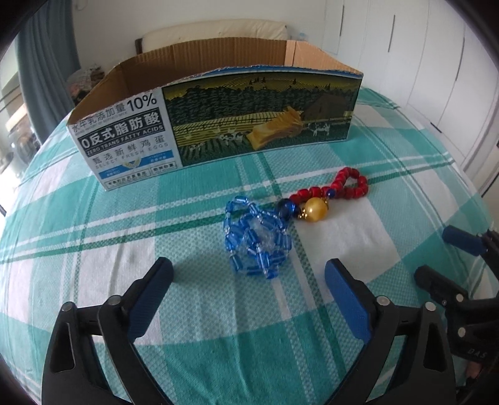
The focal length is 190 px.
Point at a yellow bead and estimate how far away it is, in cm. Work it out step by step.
Position in the image: (316, 207)
Edges: (315, 197), (315, 221)
Apparent size = 221 − 197 = 24 px
Physical size ≈ 1.7 cm
Distance from the camera = focal length × physical size / apparent size = 190 × 1.7 / 24 = 13.5 cm
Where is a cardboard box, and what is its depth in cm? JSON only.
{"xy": [177, 106], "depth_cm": 11.8}
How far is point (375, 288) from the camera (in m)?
0.101
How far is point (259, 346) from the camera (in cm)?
8.5
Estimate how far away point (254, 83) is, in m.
0.120
